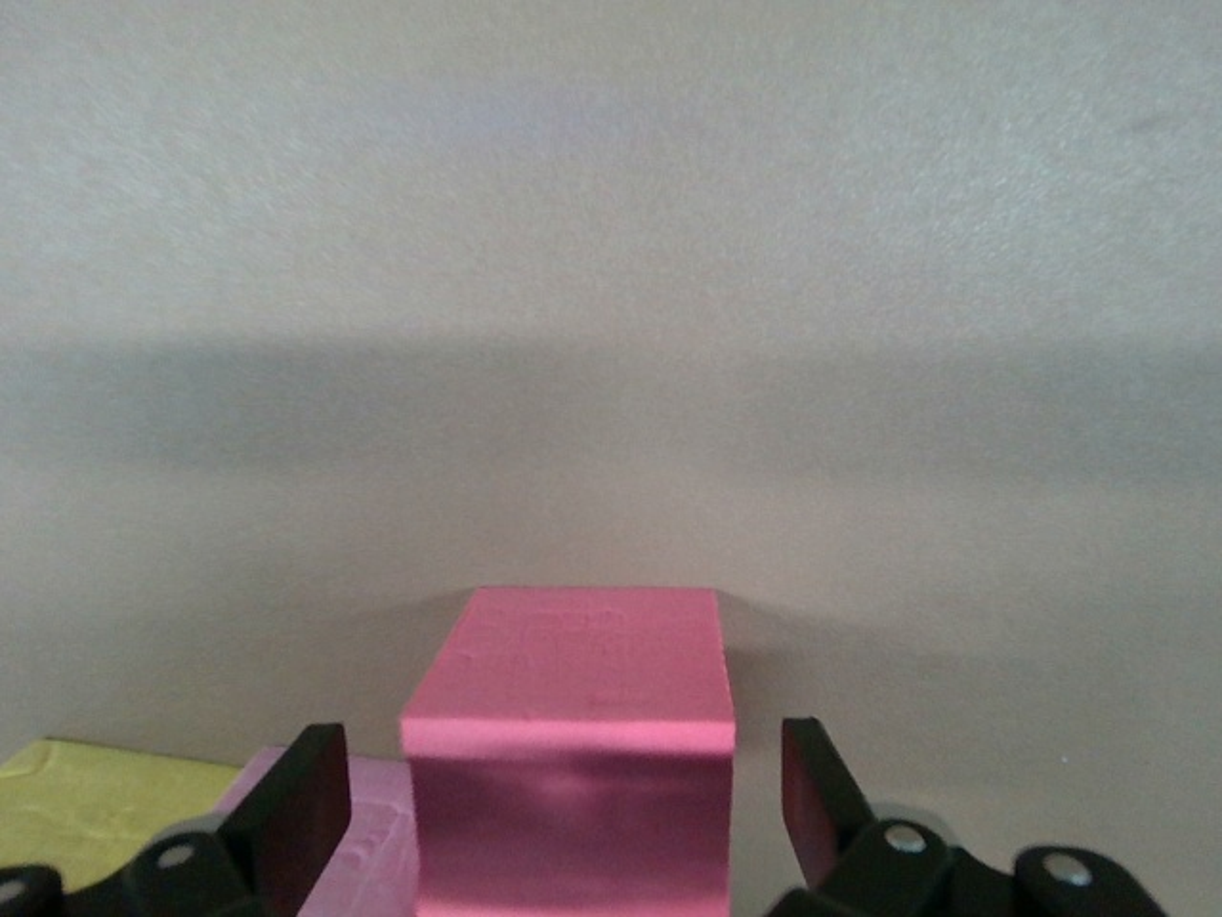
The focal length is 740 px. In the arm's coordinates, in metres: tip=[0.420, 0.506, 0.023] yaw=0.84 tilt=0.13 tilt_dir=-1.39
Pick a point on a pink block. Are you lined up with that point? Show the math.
Pink block: pixel (569, 715)
Going straight down, the gripper lands at: (566, 730)
Offset right in the picture ≈ 0.006 m
Offset up in the picture ≈ 0.025 m
Picture right, in the arm's axes = (cos(yaw), sin(yaw)) = (cos(0.84), sin(0.84)) = (0.667, 0.745)
Picture up, in the arm's axes = (-sin(yaw), cos(yaw)) = (-0.745, 0.667)
Move = offset right · picture right + offset up · picture up = 0.006 · (0.667, 0.745) + 0.025 · (-0.745, 0.667) = (-0.015, 0.021) m
Goal = tip + move = (0.420, 0.506) + (-0.015, 0.021) = (0.405, 0.527) m
Distance to move = √((-0.015)² + 0.021²) = 0.026 m
Lined up (within 0.02 m)? 0.026 ≥ 0.02, so no
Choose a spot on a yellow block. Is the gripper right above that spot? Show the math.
Yellow block: pixel (83, 807)
Going straight down, the gripper lands at: (566, 730)
Offset right in the picture ≈ -0.123 m
Offset up in the picture ≈ -0.028 m
Picture right, in the arm's axes = (cos(yaw), sin(yaw)) = (cos(0.84), sin(0.84)) = (0.667, 0.745)
Picture up, in the arm's axes = (-sin(yaw), cos(yaw)) = (-0.745, 0.667)
Move = offset right · picture right + offset up · picture up = -0.123 · (0.667, 0.745) + (-0.028) · (-0.745, 0.667) = (-0.061, -0.110) m
Goal = tip + move = (0.420, 0.506) + (-0.061, -0.110) = (0.359, 0.396) m
Distance to move = √((-0.061)² + (-0.110)²) = 0.126 m
Lined up (within 0.02 m)? 0.126 ≥ 0.02, so no
